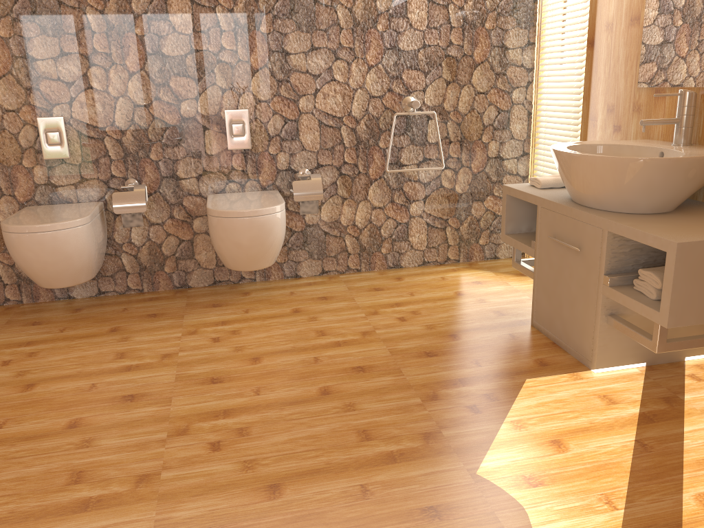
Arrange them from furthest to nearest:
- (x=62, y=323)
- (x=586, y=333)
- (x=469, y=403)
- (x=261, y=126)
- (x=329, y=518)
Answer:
1. (x=261, y=126)
2. (x=62, y=323)
3. (x=586, y=333)
4. (x=469, y=403)
5. (x=329, y=518)

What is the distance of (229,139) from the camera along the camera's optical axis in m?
3.12

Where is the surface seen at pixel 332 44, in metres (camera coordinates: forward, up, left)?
(3.11, 1.12, 0.10)

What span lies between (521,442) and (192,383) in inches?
46.2

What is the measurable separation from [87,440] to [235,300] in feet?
4.23

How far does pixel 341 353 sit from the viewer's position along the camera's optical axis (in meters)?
2.45

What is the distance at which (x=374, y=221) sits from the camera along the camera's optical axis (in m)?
3.41

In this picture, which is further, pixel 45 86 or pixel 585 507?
pixel 45 86

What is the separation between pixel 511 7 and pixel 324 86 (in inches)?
43.0

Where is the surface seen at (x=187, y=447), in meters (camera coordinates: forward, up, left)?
(1.84, -0.55, 0.50)

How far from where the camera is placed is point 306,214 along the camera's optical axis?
332 centimetres

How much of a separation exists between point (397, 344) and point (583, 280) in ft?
2.53

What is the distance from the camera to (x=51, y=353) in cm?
255

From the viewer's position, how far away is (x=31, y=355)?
2.54 metres

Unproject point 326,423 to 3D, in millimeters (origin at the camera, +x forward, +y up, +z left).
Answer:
(1951, -509, 80)

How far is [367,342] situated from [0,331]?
1698 millimetres

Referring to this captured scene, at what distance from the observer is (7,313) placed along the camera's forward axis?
9.93ft

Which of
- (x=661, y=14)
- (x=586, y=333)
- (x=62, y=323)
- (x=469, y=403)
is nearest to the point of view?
(x=469, y=403)

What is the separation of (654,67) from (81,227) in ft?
8.23

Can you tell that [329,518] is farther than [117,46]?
No

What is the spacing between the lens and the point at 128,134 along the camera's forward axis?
3.02m

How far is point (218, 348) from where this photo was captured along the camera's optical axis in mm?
2542
